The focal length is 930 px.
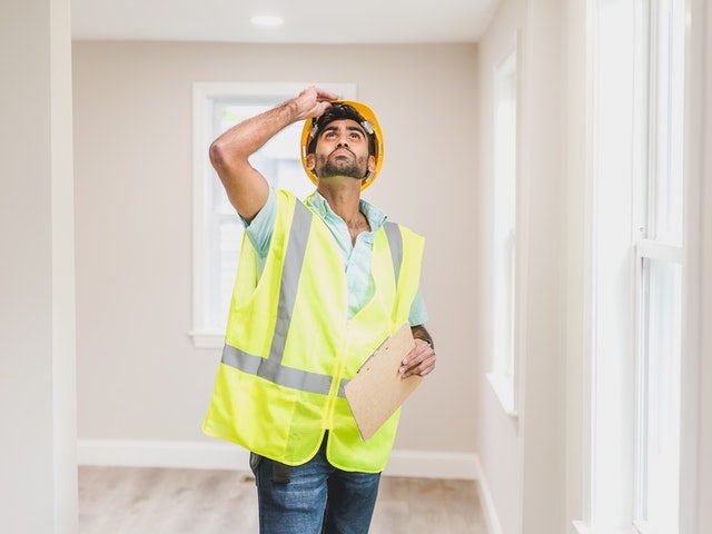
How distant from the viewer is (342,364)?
2.15 m

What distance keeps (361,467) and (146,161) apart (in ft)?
11.9

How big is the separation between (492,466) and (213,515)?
54.7 inches

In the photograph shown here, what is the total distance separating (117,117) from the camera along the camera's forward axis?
5426 mm

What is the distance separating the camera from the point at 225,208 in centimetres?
559

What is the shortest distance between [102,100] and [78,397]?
175 cm

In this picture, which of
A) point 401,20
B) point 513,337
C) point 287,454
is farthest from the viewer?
point 401,20

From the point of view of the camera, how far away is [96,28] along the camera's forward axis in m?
4.99

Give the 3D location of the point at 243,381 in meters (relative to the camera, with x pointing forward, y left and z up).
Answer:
(2.12, 0.26, -0.26)

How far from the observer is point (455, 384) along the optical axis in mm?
5371

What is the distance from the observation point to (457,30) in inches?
192

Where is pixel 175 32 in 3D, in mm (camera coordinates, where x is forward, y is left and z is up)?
(5078, 987, 1278)

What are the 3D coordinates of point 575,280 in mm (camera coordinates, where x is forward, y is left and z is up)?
(2572, -607, -38)

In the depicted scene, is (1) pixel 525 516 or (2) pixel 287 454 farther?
(1) pixel 525 516

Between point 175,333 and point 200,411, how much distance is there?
484 millimetres

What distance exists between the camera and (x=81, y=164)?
5.44 metres

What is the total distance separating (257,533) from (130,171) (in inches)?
90.1

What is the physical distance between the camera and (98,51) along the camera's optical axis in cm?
539

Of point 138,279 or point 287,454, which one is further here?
point 138,279

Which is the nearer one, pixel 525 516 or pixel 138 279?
pixel 525 516

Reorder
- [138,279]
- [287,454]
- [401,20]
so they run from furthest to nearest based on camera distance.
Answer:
1. [138,279]
2. [401,20]
3. [287,454]

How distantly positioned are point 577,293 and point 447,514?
244cm

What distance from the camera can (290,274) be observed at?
212 cm
